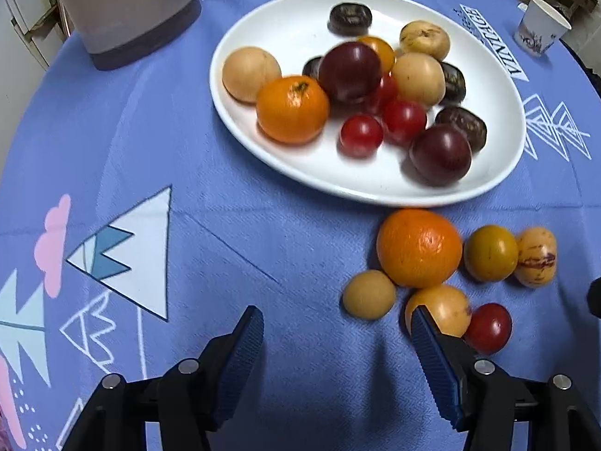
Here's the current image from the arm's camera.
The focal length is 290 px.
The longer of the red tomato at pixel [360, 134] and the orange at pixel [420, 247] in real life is the orange.
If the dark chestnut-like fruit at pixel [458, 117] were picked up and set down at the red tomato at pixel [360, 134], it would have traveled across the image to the left.
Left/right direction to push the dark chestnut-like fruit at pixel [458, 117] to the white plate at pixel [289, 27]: left.
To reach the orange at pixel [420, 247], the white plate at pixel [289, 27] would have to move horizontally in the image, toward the right.
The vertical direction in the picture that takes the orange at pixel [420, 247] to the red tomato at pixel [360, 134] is up.
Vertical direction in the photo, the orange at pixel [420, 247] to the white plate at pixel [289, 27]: up.
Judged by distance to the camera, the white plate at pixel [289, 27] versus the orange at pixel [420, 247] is farther.
